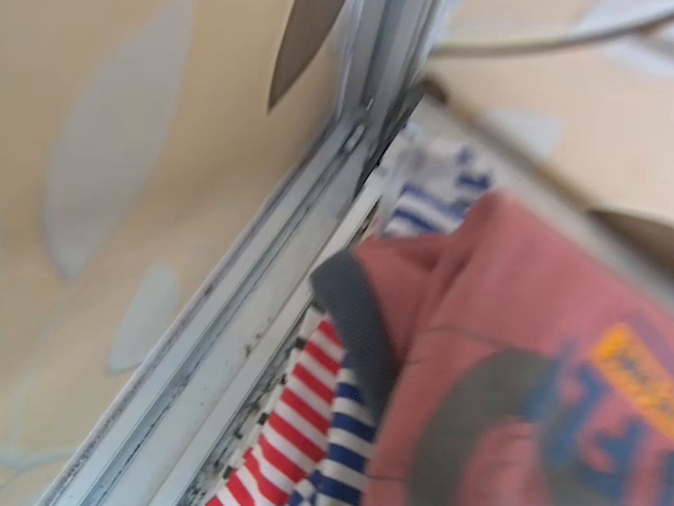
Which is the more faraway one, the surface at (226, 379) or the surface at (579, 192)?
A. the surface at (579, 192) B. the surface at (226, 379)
A
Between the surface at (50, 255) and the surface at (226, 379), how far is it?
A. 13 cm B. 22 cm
A
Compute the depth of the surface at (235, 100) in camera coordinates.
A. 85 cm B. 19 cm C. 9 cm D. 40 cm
B
